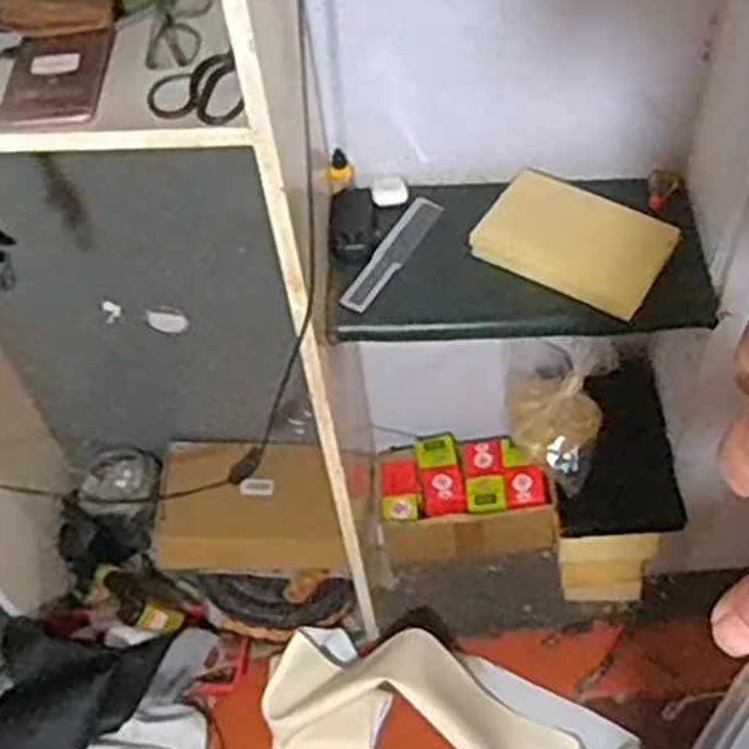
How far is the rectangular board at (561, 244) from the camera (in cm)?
108.6
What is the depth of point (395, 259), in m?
1.103
